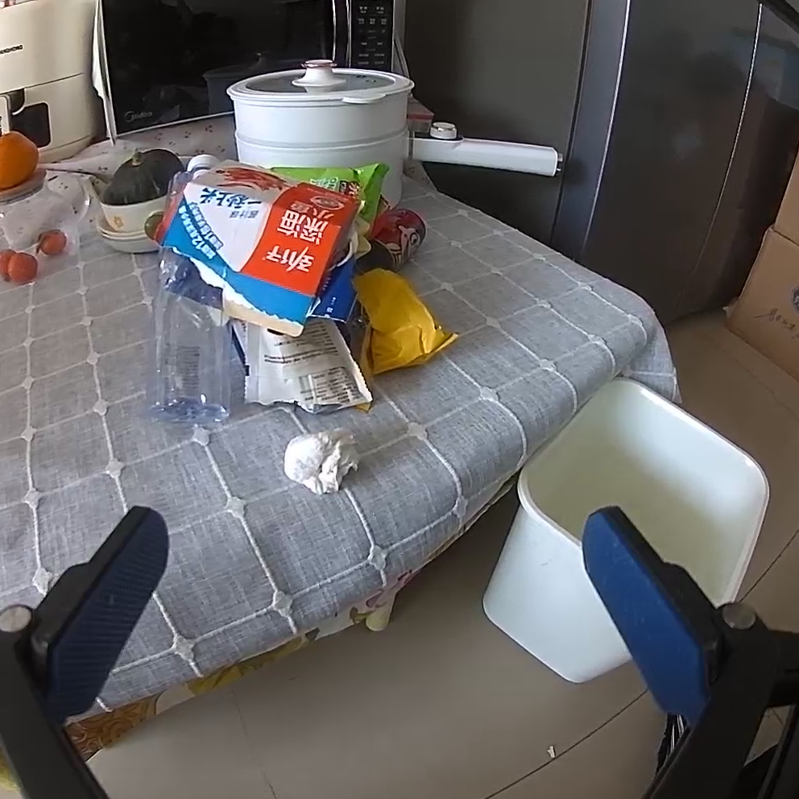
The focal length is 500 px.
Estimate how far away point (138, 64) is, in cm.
54.2
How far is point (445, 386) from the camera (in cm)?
39.8
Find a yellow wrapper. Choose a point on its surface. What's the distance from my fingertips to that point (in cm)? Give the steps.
Where the fingertips would meet: pixel (373, 502), depth ≈ 13.1 cm
Yellow wrapper: pixel (405, 336), depth ≈ 40.6 cm
Forward = object depth − fingertip depth = 40.6 − 13.1 = 27.5 cm
Right of the fingertips ≈ 2.6 cm
Down from the fingertips ≈ -6.5 cm
Distance = √(forward² + right² + down²) = √(27.5² + 2.6² + (-6.5)²) = 28.4 cm
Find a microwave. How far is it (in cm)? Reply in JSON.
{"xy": [186, 26], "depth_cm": 53.7}
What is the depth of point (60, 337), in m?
0.43
